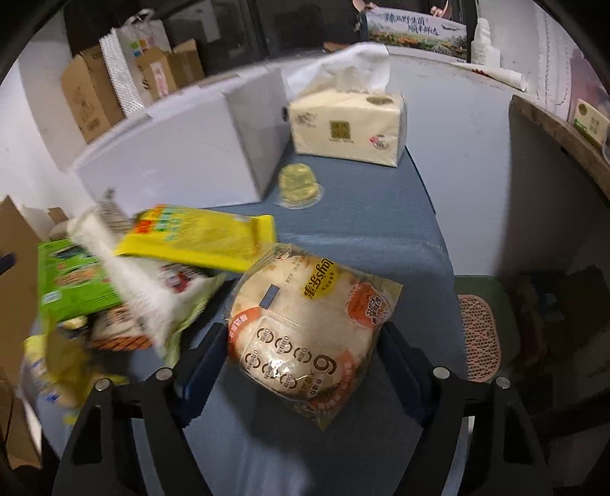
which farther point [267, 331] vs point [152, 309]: point [152, 309]
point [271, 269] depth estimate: 4.4 inches
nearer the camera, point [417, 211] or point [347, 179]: point [417, 211]
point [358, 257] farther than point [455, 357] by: 2.3 inches
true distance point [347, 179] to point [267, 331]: 7.9 inches
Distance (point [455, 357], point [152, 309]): 7.9 inches
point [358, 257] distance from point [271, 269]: 3.5 inches
